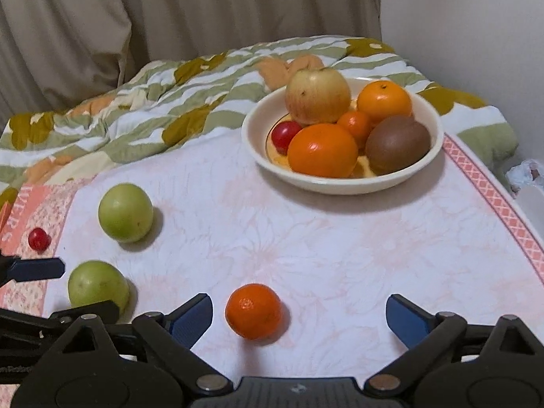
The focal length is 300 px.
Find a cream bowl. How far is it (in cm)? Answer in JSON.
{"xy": [430, 115], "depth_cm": 26.8}
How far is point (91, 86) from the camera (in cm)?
100.3
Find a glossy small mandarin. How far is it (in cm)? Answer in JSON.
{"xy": [253, 311], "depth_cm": 16.7}
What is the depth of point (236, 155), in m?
0.307
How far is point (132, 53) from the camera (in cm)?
102.4
